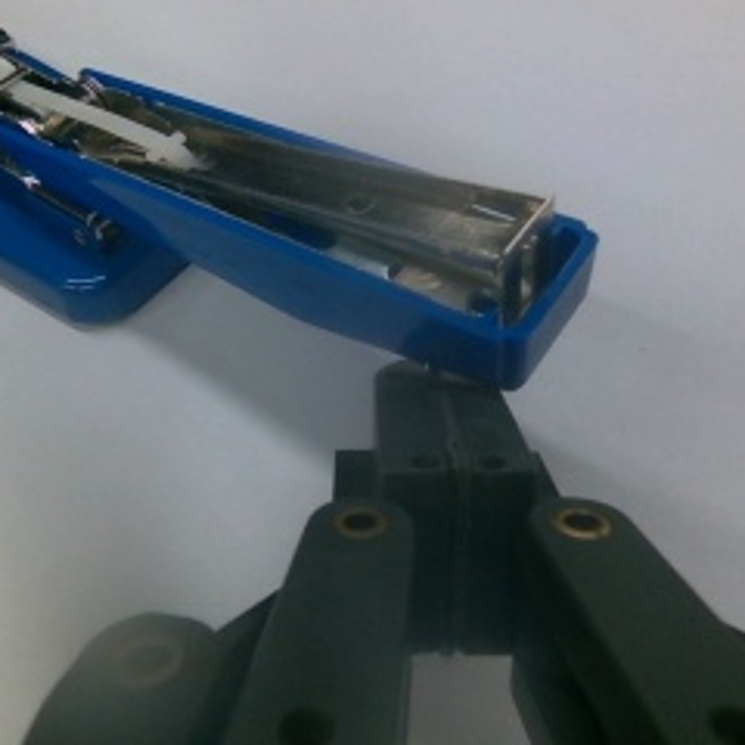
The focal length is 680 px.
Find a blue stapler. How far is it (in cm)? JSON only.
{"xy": [88, 181], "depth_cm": 12.2}
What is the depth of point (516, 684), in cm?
7.7
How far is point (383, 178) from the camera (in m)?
0.088
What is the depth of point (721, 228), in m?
0.156
